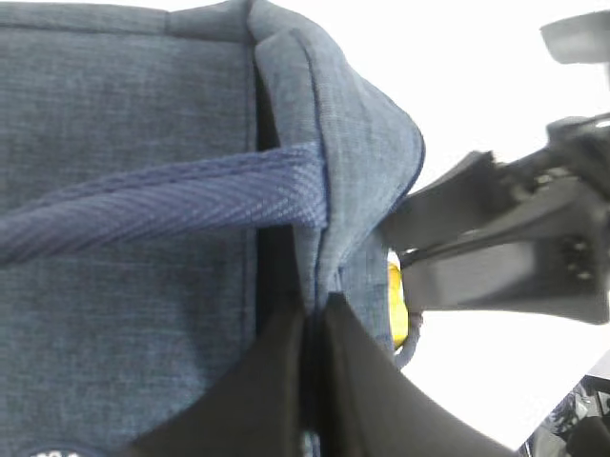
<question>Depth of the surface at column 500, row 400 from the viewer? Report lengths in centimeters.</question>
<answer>48.0 cm.</answer>
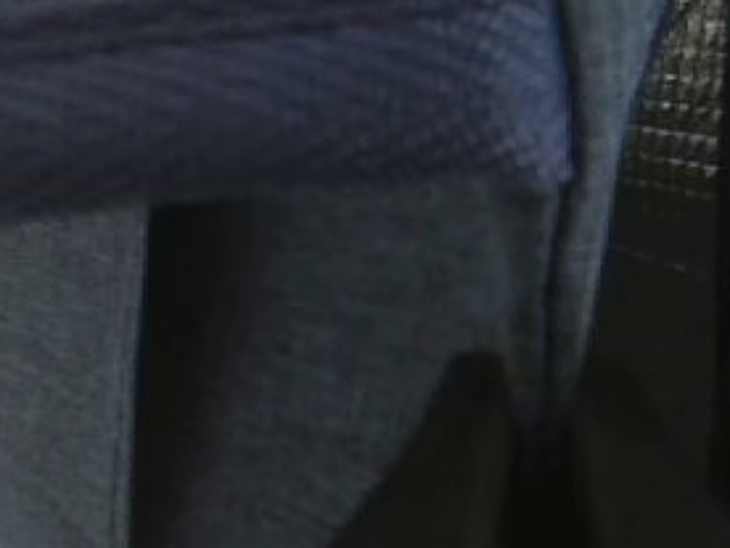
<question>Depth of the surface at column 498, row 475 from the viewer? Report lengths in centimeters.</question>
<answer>9.6 cm.</answer>
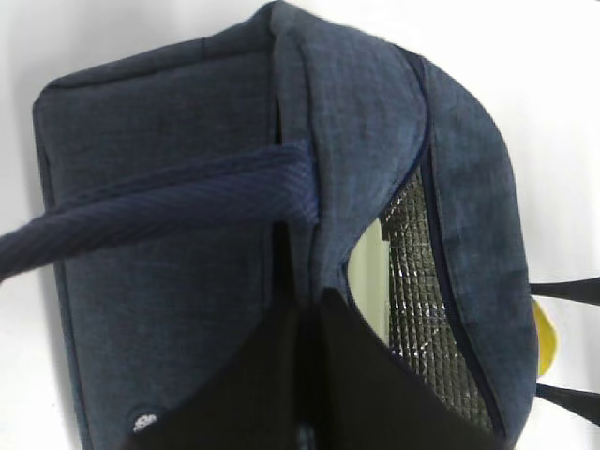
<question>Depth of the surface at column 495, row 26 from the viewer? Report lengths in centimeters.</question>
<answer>47.6 cm.</answer>
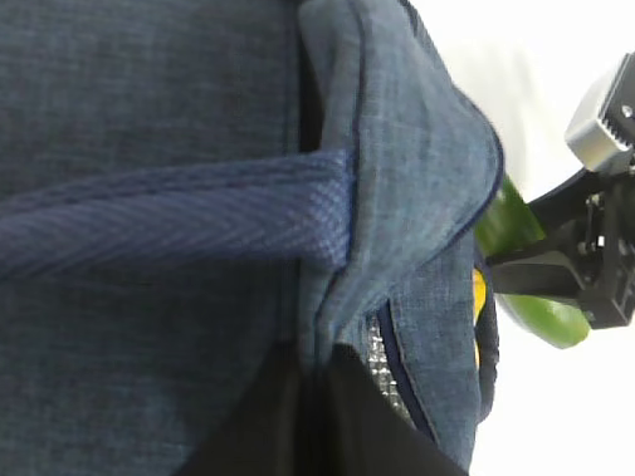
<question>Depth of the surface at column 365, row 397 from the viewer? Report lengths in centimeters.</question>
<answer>9.5 cm.</answer>
